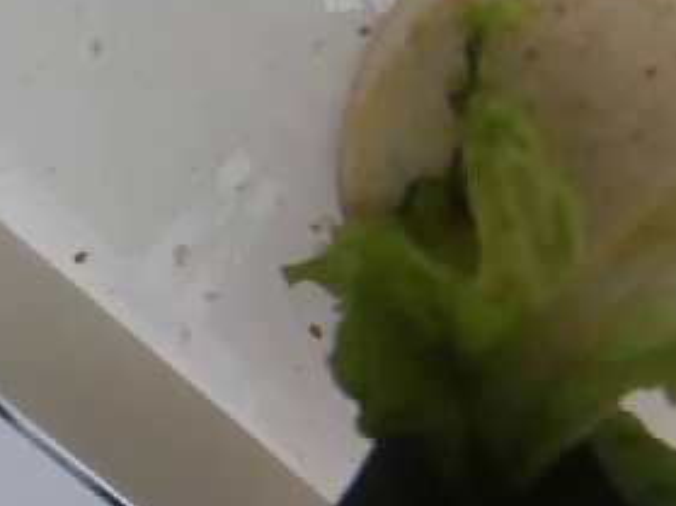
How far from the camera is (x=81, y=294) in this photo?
0.223m

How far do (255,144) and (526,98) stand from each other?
0.051 m

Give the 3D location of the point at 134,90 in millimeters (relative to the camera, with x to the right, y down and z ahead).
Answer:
(-34, -27, 201)

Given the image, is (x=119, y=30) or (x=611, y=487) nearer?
(x=611, y=487)

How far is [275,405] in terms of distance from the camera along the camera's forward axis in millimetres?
227

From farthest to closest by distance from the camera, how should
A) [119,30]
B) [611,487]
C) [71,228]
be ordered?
[71,228] > [119,30] > [611,487]

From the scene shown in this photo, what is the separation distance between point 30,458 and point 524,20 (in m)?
0.141

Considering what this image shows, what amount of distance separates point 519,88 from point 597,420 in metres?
0.073

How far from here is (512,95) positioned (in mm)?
171

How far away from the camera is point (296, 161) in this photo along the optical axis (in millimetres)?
201

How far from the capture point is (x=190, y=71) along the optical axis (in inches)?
7.77

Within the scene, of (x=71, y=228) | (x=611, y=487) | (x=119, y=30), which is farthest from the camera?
(x=71, y=228)

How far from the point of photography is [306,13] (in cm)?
18.8

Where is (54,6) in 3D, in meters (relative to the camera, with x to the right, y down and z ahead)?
(-0.046, -0.040, 0.197)

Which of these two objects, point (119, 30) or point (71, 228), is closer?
point (119, 30)

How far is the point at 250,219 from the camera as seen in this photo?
8.21 inches

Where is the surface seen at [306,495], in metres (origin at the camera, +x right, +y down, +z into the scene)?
(-0.006, 0.046, 0.233)

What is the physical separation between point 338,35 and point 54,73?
4.9cm

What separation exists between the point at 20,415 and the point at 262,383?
0.138ft

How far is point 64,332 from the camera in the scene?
21.8 cm

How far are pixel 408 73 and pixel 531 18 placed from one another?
0.020 metres

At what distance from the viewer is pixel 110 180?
21.1 cm
